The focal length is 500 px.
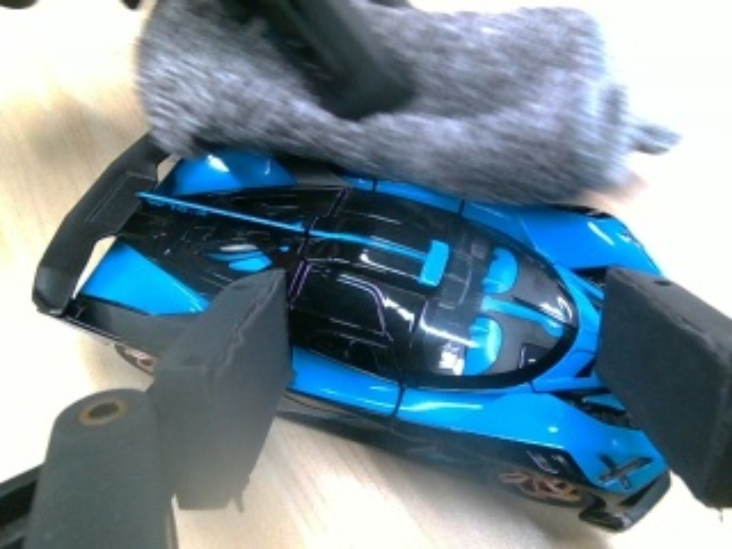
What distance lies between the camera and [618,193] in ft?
0.504

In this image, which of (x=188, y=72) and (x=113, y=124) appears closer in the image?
(x=188, y=72)

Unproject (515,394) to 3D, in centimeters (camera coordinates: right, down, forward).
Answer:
(3.0, 2.4, 9.7)

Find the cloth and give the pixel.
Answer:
[508,106]

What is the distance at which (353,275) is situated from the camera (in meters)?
0.104

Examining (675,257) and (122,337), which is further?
(675,257)

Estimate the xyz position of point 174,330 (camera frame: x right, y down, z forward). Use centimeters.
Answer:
(-3.8, 1.1, 10.3)

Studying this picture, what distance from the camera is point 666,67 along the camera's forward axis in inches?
7.39

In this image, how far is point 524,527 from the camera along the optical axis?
104mm

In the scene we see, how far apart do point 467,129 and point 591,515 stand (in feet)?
0.293

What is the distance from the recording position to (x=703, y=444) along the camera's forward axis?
0.202 feet

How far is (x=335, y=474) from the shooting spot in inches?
4.53

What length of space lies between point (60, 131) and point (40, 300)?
11.9 centimetres

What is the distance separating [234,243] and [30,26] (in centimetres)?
21.8

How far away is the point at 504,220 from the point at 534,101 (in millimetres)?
29

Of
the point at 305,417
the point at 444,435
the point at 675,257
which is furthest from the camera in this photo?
the point at 675,257

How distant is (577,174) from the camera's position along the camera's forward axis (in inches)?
4.38

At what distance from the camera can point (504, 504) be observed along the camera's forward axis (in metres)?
0.107
